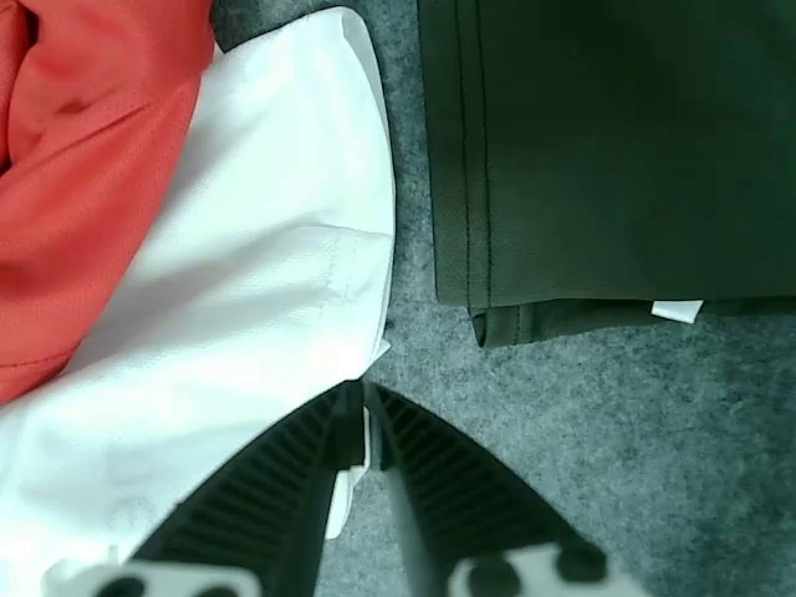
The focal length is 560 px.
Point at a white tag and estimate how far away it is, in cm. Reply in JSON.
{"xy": [684, 311], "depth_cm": 20.0}
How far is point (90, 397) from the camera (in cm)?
16.3
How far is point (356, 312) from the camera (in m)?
0.17
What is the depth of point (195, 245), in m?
0.20
